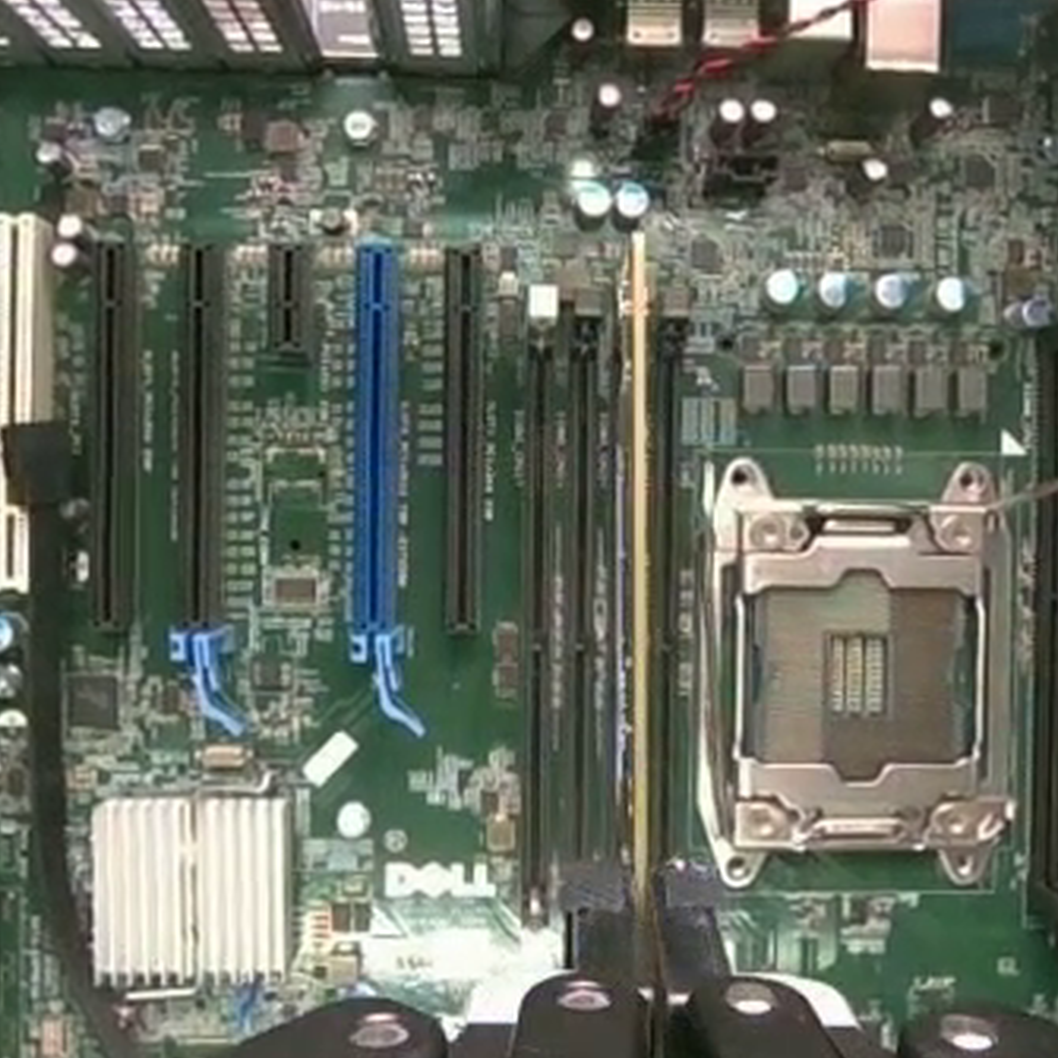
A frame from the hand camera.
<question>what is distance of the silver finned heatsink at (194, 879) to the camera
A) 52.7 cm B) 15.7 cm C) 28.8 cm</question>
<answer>C) 28.8 cm</answer>
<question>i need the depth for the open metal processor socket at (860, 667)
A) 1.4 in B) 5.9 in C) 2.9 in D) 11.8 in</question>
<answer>D) 11.8 in</answer>
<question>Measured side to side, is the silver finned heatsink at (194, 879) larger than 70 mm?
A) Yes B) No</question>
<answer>B) No</answer>
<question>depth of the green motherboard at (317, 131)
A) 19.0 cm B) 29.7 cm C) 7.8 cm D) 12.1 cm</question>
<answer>B) 29.7 cm</answer>
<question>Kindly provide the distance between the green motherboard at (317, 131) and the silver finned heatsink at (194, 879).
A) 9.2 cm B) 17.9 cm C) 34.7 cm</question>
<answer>B) 17.9 cm</answer>
